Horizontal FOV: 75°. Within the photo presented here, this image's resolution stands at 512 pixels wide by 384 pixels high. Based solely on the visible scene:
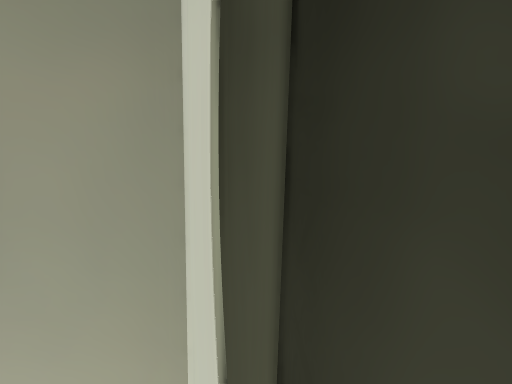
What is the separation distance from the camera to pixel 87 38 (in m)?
0.45

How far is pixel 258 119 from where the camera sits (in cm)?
51.8

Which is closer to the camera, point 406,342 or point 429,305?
point 429,305

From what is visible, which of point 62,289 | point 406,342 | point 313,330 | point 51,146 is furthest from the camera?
point 62,289

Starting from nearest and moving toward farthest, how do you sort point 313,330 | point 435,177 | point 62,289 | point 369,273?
point 435,177 < point 369,273 < point 313,330 < point 62,289

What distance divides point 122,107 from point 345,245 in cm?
35.4

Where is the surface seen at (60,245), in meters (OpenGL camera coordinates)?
(-0.286, -0.078, -0.492)

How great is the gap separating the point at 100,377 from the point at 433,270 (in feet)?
1.80

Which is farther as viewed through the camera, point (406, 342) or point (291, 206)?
point (291, 206)

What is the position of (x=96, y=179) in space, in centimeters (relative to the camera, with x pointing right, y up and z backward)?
(-23.0, 1.8, -48.5)

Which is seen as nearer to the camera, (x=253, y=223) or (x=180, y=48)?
(x=180, y=48)

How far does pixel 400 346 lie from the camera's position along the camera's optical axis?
0.851ft

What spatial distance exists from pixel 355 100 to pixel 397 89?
0.212 ft

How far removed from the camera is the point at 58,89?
45.3 centimetres

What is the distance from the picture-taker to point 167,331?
554mm

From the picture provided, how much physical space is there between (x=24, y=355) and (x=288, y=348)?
0.41m

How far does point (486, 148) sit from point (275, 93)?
1.210 feet

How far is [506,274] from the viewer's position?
0.567 ft

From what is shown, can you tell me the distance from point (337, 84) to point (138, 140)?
29.0cm

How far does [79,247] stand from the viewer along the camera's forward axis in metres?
0.50

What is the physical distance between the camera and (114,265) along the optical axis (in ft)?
1.69

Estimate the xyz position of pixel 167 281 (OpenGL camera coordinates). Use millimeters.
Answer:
(-141, -143, -537)

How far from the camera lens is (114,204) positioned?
497mm
